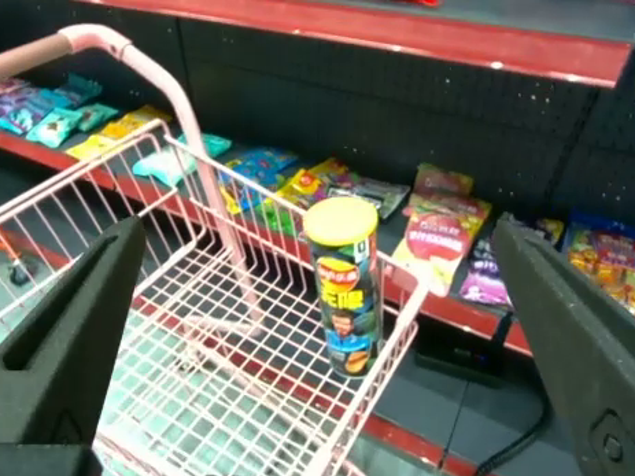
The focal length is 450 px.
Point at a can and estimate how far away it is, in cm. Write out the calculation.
Position in the image: (340, 220)
Edge pixels: (317, 288), (379, 285)
Size in pixels = √((379 − 317)² + (288 − 285)²) = 62 px
Physical size ≈ 6.0 cm
Distance = focal length × physical size / size in pixels = 450 × 6.0 / 62 = 43.5 cm
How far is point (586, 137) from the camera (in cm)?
74.5
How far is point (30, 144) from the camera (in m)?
1.127
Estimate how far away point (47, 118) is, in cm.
114.5
